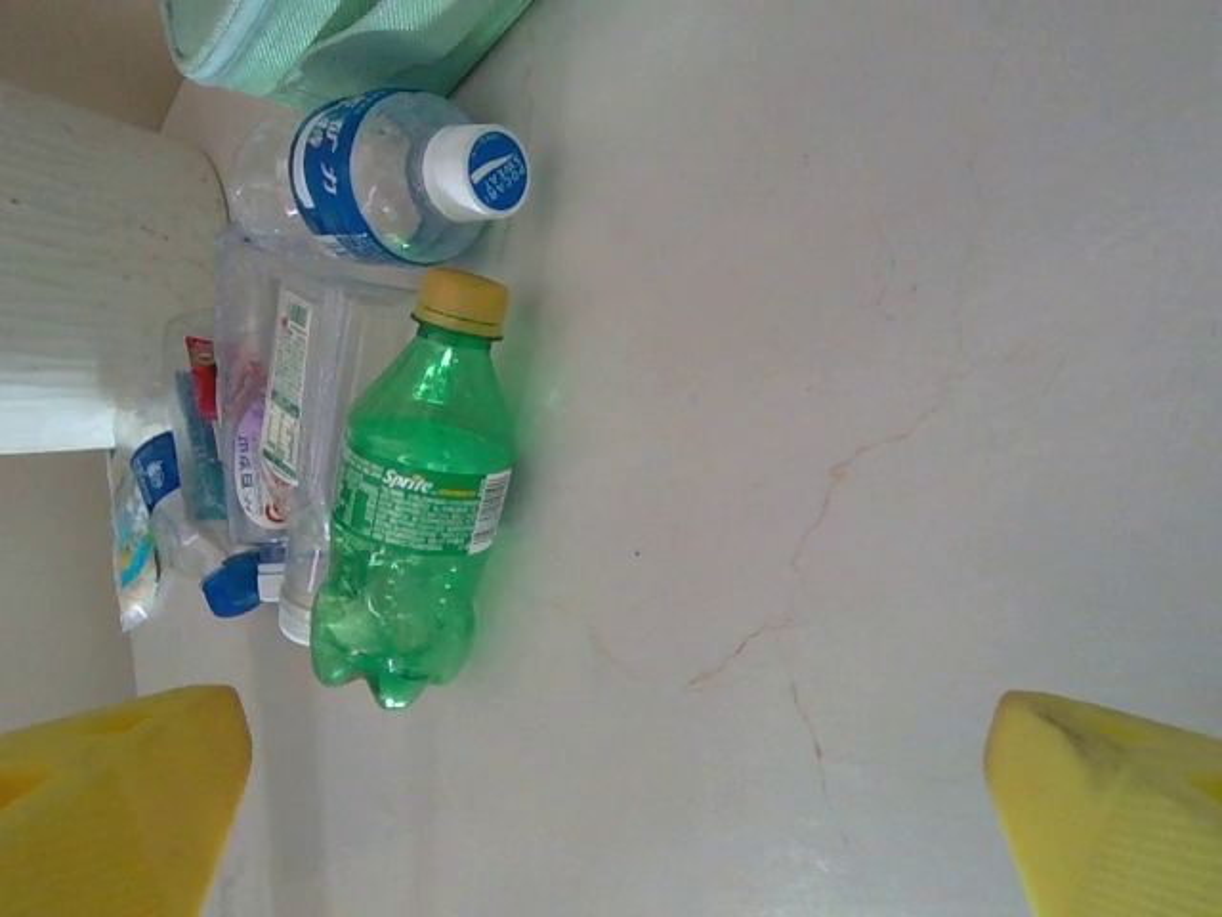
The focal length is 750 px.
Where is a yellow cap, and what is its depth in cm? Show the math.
Pixel: (461, 300)
Endpoints: (421, 290), (505, 314)
Size in the image = sqrt((505 - 421)^2 + (314 - 290)^2) = 87 px
True size ≈ 2.9 cm
Distance from the camera = focal length * true size / size in the image = 750 * 2.9 / 87 = 25.0 cm
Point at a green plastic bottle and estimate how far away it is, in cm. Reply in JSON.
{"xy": [426, 459], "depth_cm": 24.6}
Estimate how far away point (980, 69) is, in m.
0.172
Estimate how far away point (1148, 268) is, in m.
0.150
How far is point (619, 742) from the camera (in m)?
0.254
